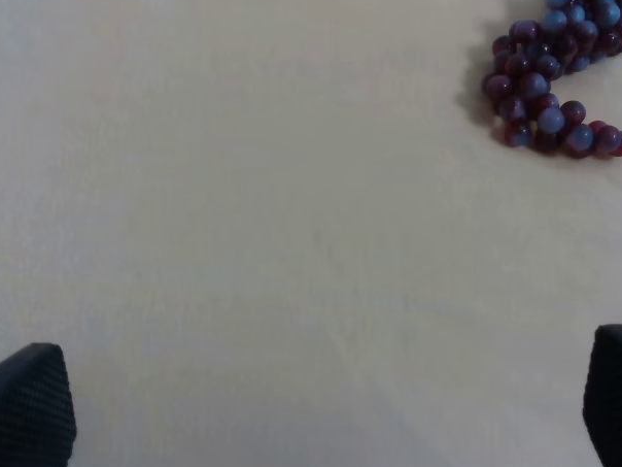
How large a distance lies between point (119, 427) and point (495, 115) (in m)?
0.35

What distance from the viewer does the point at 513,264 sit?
0.42m

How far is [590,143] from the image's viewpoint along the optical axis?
0.45 metres

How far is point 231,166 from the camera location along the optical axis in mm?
448

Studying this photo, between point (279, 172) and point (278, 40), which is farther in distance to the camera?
point (278, 40)

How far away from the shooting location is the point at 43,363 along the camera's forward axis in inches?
4.29

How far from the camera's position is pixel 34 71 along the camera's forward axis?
0.48 m

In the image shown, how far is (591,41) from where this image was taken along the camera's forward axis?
0.48 m

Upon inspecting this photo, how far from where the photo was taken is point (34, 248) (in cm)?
40.0

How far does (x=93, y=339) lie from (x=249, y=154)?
16.9cm

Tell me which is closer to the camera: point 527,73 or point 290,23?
point 527,73

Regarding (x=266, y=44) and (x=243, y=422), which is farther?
(x=266, y=44)

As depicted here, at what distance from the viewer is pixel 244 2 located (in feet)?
1.78

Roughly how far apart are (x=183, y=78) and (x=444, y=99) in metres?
0.21

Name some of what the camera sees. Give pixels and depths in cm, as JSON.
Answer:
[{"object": "grapes", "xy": [559, 72], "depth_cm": 48.5}]

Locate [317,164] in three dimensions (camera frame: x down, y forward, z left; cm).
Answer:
(-5.0, 45.6, -0.5)

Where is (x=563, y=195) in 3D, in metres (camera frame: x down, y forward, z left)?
(-0.028, 0.458, -0.183)

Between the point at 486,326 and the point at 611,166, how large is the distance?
177mm
